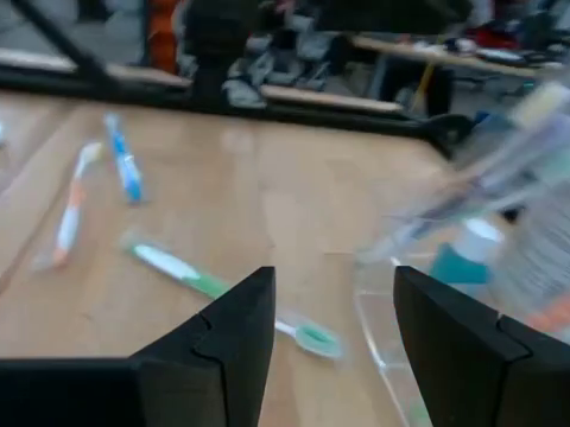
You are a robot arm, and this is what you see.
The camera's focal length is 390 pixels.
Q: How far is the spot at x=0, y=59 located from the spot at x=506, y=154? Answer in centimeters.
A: 67.0 cm
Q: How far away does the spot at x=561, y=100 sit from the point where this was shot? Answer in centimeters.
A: 21.1 cm
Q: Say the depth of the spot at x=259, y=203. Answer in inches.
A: 16.0 in
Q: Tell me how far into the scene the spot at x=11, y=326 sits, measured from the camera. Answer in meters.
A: 0.240 m
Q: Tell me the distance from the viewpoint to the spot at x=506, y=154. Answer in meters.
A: 0.243 m
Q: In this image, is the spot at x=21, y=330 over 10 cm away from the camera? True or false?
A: true
